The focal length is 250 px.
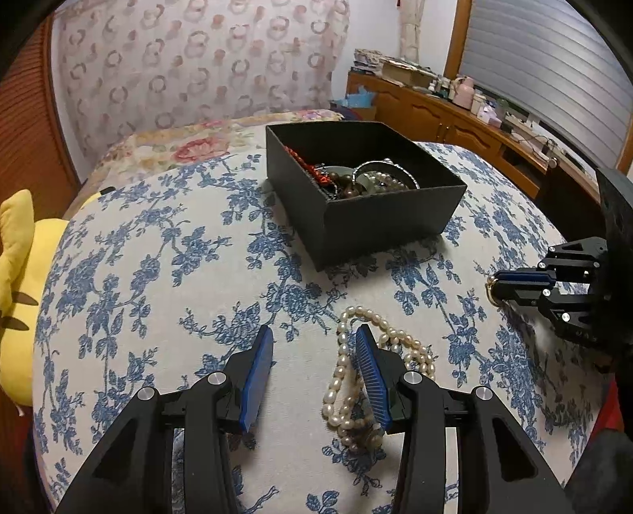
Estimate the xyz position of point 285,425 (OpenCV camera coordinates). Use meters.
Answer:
(-0.015, 0.083, 0.101)

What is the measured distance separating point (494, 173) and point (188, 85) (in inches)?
77.50

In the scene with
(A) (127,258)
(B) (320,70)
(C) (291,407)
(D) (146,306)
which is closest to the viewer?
(C) (291,407)

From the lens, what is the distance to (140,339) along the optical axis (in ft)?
0.388

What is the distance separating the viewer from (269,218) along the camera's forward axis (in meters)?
0.197

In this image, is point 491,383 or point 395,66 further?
point 395,66

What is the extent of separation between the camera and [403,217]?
0.521 ft

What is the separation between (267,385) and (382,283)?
0.329 ft

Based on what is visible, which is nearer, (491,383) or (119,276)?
(491,383)

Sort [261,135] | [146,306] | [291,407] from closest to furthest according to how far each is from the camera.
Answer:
[291,407] < [146,306] < [261,135]

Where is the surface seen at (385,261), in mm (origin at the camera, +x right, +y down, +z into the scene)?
(51, 3, 178)

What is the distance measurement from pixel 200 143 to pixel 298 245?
3.440 ft

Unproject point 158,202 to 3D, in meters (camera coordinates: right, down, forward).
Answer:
(-0.156, -0.056, 0.204)

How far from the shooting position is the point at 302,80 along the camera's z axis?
1676mm

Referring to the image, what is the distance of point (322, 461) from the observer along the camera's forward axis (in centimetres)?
8.9

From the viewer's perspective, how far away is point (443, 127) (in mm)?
1224

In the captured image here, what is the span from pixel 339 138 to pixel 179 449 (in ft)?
0.911

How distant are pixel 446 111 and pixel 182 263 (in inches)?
63.62

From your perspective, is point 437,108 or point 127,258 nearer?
point 127,258

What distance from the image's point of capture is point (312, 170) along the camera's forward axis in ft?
0.699

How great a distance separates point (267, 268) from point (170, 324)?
0.246 ft

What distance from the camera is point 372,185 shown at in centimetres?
21.4

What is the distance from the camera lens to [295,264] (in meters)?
0.168
